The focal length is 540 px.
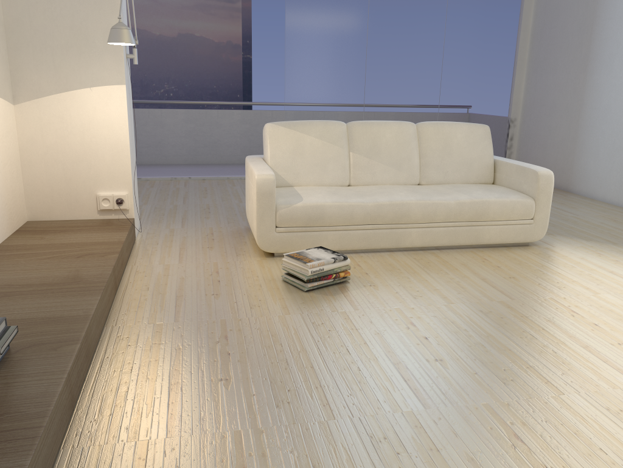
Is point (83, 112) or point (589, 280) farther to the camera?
point (83, 112)

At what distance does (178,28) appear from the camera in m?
11.4

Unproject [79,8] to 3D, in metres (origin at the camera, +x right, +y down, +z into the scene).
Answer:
(-1.49, -1.45, 3.47)

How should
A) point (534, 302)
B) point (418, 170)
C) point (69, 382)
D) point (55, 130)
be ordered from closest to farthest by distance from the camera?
point (69, 382)
point (534, 302)
point (55, 130)
point (418, 170)

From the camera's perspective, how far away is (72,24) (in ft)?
11.4

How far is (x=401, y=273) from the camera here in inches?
132

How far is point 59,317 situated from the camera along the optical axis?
2.22 m

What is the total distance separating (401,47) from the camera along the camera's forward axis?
6581 mm

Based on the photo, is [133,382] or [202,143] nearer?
[133,382]

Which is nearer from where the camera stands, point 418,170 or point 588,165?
point 418,170

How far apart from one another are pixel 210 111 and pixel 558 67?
4.41m

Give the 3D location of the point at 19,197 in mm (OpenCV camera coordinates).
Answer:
(-1941, -240, 3583)

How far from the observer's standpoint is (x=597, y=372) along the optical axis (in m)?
2.21

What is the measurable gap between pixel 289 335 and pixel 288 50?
464cm

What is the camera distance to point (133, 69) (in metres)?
10.7

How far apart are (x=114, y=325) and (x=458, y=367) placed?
1571 mm

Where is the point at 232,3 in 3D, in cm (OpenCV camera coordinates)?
(-183, -528, 1241)

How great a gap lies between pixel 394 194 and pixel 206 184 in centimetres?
296

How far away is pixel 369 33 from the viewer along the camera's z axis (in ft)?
21.2

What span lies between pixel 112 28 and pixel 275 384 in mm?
2162

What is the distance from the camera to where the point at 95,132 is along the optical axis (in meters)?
3.68

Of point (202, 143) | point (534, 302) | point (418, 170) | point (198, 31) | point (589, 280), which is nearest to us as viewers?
point (534, 302)

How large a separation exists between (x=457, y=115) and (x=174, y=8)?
7.11 m
